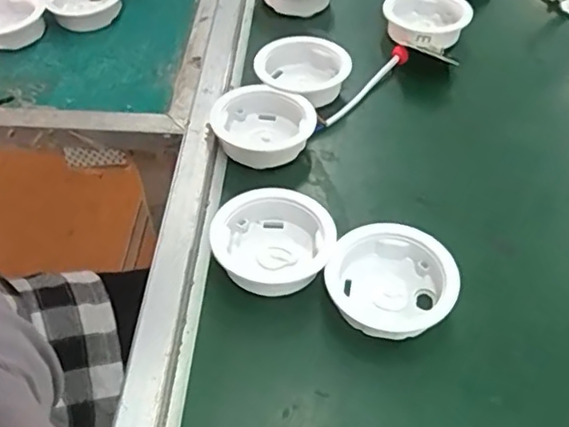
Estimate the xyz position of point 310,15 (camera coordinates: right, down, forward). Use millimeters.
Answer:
(24, -186, 573)

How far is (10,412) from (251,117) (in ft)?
1.012

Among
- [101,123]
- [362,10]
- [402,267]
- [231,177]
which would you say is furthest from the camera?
[362,10]

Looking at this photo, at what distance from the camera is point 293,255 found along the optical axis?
0.369 m

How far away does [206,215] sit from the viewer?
1.294 feet

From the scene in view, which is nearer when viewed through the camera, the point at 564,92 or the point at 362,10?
the point at 564,92

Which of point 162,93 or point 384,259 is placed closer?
point 384,259

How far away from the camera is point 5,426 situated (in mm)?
178

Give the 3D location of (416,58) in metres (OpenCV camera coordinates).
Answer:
(0.106, -0.124, 0.492)

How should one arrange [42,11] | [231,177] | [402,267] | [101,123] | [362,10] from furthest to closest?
1. [362,10]
2. [42,11]
3. [101,123]
4. [231,177]
5. [402,267]

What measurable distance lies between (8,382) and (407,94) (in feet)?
1.271

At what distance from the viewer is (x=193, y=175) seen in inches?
15.79

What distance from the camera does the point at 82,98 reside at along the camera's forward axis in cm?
48.7

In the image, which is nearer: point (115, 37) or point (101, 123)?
point (101, 123)

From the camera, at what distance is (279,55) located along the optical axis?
49.1 centimetres

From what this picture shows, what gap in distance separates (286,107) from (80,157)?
0.615 feet

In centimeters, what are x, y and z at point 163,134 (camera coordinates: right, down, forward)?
(-9.4, -6.1, 46.3)

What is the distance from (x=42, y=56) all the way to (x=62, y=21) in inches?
1.71

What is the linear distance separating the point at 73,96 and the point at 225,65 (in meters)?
0.127

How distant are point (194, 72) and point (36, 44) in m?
0.154

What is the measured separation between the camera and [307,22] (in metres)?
0.574

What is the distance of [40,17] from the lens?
54.8 centimetres

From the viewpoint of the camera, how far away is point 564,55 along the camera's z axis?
536 millimetres
